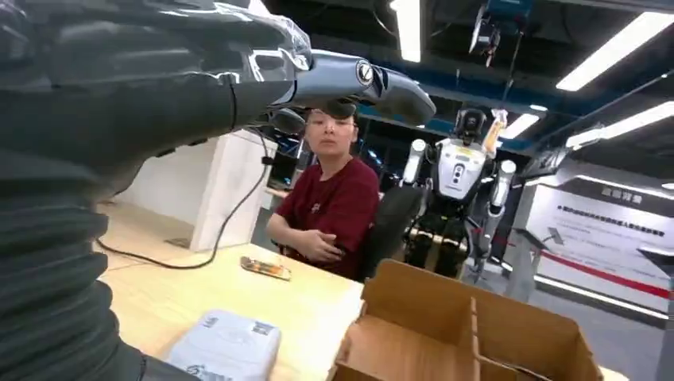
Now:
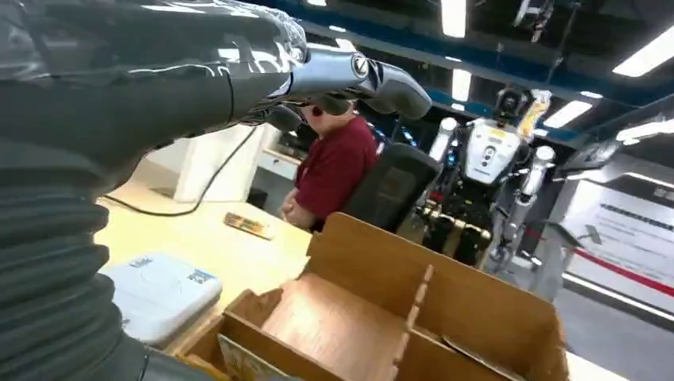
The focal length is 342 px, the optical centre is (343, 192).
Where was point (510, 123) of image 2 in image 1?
[475, 141]
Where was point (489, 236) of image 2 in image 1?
[466, 248]
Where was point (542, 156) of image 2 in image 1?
[506, 170]
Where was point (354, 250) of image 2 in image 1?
[406, 290]
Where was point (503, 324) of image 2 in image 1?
[538, 339]
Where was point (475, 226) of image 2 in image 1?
[452, 240]
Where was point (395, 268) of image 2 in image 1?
[444, 302]
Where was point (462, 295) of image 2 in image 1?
[502, 319]
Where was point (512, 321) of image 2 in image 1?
[545, 337]
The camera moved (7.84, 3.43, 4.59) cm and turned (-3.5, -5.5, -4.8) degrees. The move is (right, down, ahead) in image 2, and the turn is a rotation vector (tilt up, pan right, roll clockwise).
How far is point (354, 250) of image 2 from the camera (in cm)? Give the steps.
In image 1: (406, 290)
Lens distortion: small
Corrected for the turn = (406, 290) rotated by (3.5, 5.5, 4.8) degrees = (432, 276)
Parallax in x = 432 - 354 = 78 px
Pixels from centre = 432 - 343 = 89 px
Depth = (focal length * move right - pixels from centre * move ahead) / parallax = (342 * 7.84 - 89 * 4.59) / 78 = (2681.28 - 408.51) / 78 = 2272.77 / 78 = 29.1 cm
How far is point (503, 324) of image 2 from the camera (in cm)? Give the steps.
In image 1: (538, 339)
Lens distortion: small
Corrected for the turn = (538, 339) rotated by (3.5, 5.5, 4.8) degrees = (565, 340)
Parallax in x = 565 - 503 = 62 px
Pixels from centre = 565 - 343 = 222 px
Depth = (focal length * move right - pixels from centre * move ahead) / parallax = (342 * 7.84 - 222 * 4.59) / 62 = (2681.28 - 1018.98) / 62 = 1662.3 / 62 = 26.8 cm
